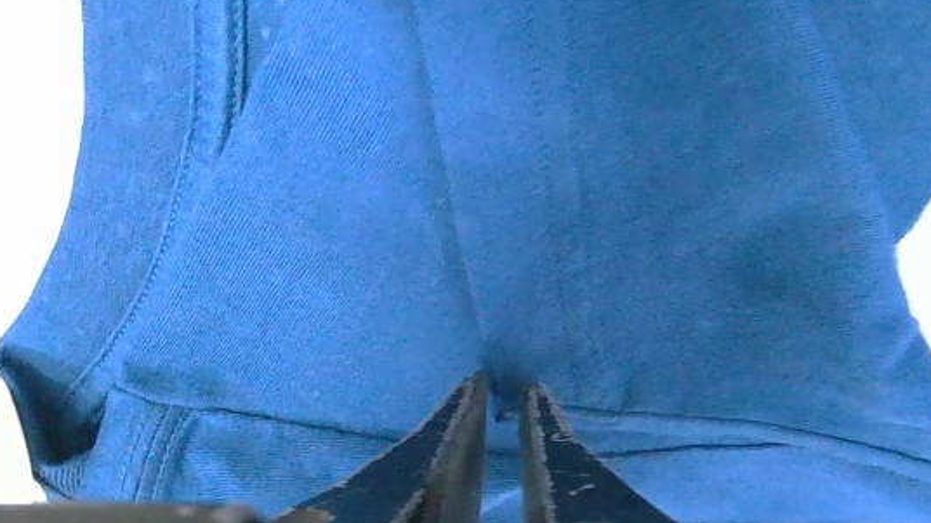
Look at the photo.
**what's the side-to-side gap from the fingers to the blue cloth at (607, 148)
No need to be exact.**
Right by 2 cm.

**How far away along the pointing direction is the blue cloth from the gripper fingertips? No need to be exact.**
3 cm.

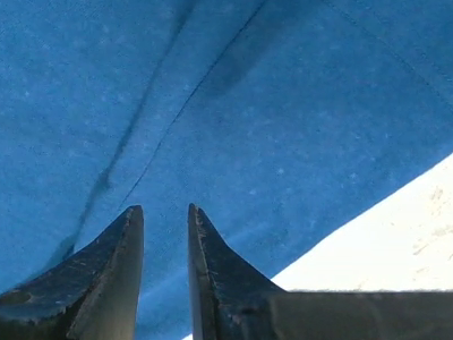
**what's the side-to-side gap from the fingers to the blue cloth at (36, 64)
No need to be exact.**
Left by 5 cm.

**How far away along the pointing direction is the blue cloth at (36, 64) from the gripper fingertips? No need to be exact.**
5 cm.

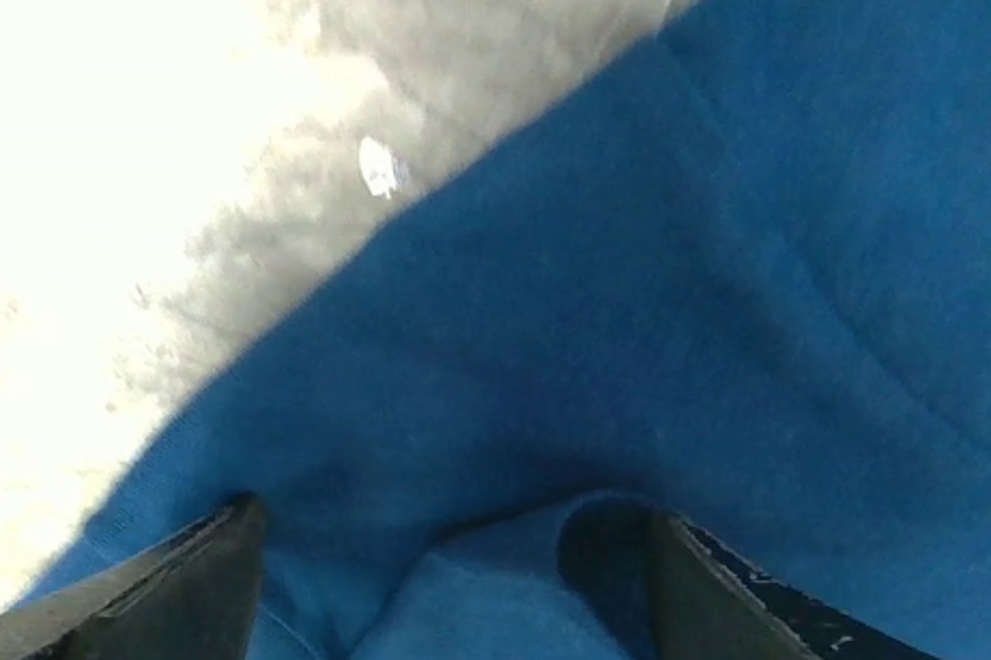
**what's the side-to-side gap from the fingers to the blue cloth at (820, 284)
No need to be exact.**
Right by 6 cm.

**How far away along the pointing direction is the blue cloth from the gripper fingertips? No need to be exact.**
2 cm.

